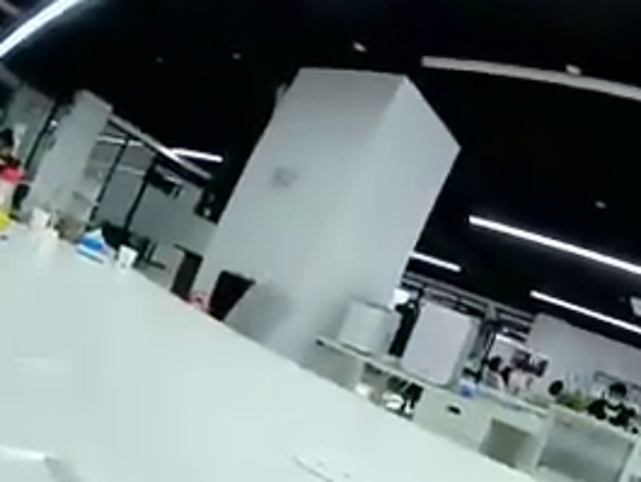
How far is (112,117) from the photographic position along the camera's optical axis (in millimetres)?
5596

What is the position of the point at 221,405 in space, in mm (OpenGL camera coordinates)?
(-148, -215, -681)

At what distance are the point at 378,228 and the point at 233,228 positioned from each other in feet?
3.540

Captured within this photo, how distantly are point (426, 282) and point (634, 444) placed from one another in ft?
11.577

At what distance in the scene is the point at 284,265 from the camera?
335.7 cm

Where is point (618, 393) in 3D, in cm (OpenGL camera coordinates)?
(268.1, -137.9, -393.0)

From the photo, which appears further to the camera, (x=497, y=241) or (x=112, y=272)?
(x=497, y=241)

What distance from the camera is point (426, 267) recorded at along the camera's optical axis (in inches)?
206.29

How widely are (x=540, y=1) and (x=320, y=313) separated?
7.477 ft

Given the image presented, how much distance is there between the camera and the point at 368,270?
11.849 feet

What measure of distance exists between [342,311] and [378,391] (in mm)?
601

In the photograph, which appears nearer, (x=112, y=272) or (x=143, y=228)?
(x=112, y=272)

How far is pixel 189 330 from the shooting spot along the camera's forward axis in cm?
122.0

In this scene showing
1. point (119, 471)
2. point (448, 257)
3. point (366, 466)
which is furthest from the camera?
point (448, 257)

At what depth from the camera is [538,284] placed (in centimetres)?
455.1

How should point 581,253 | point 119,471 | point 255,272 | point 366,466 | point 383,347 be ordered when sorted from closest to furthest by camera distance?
point 119,471 → point 366,466 → point 383,347 → point 255,272 → point 581,253

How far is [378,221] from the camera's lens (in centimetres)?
358.6

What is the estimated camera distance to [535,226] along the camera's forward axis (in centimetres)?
460.8

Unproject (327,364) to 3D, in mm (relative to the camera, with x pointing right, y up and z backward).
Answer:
(33, -781, -3241)

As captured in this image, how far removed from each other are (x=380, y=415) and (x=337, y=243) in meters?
2.274

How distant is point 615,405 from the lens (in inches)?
154.67

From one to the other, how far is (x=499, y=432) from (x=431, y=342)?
621 mm

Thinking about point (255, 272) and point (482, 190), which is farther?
point (482, 190)
